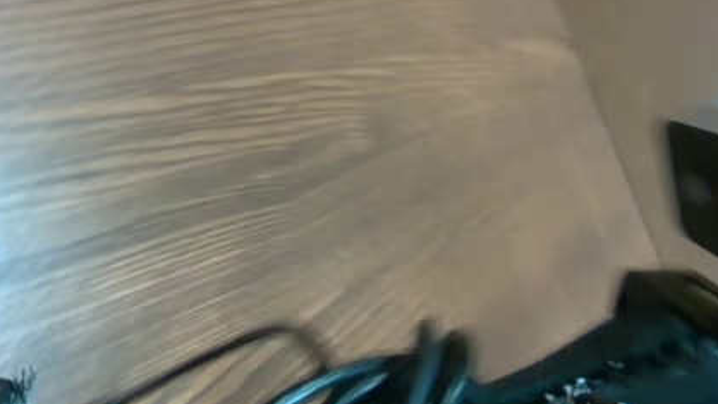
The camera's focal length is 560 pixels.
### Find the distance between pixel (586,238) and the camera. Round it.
About 72 cm.

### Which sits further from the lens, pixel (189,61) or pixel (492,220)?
Pixel (492,220).

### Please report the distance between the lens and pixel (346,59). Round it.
About 47 cm.

